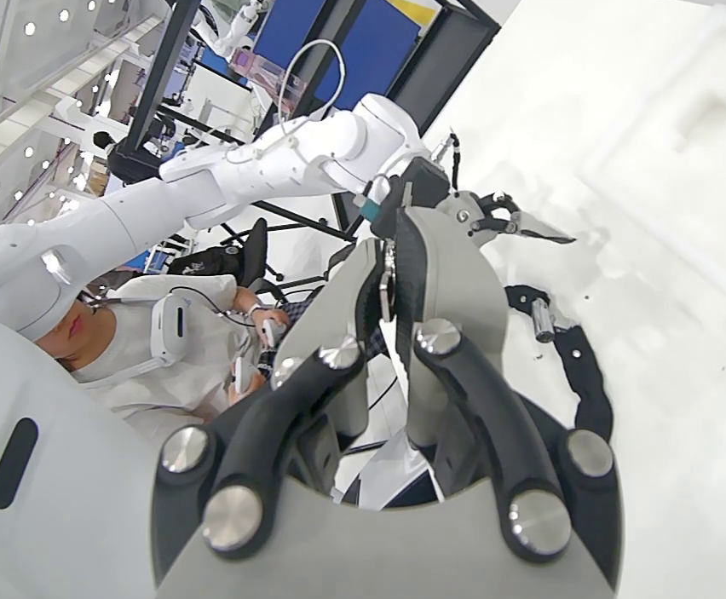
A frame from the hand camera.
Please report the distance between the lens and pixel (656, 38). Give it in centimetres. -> Its depth is about 37.6 centimetres.
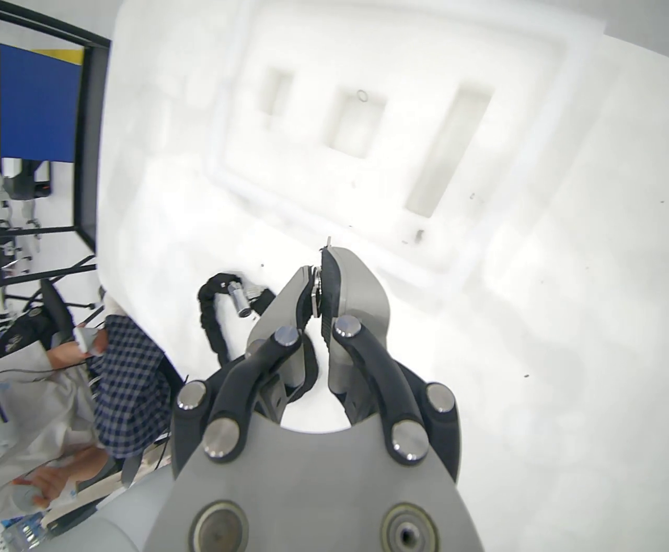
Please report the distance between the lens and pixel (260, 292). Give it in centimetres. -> Its depth is about 33.2 centimetres.
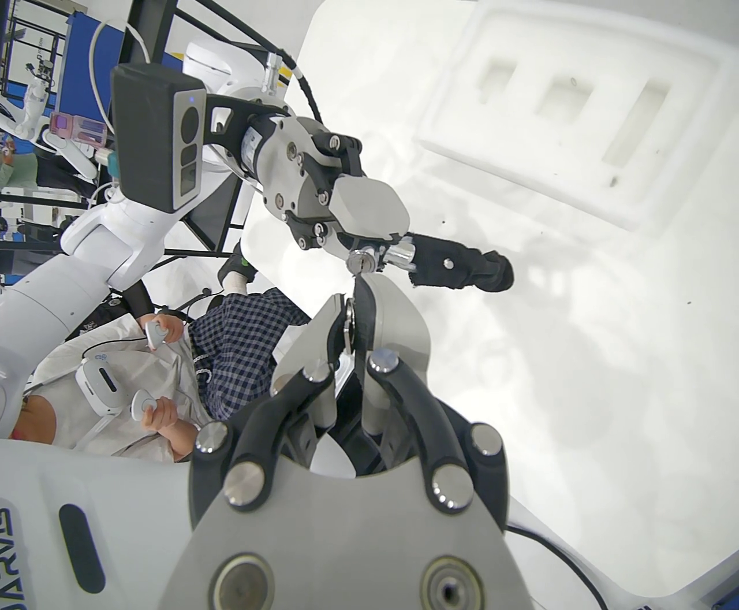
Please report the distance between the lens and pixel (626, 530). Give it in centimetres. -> Its depth is about 30.1 centimetres.
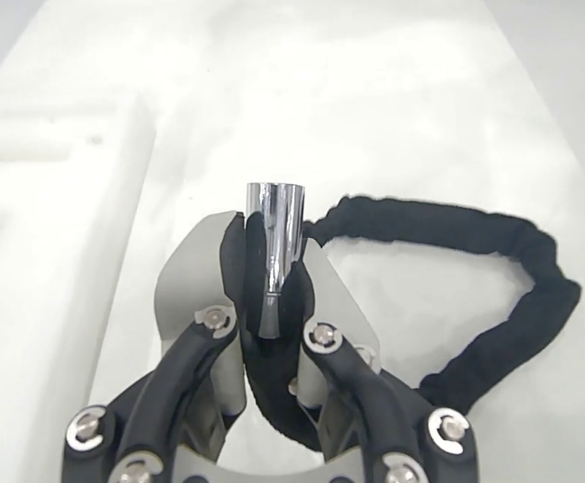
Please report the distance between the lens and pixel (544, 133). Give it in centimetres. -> Its depth is about 32.4 centimetres.
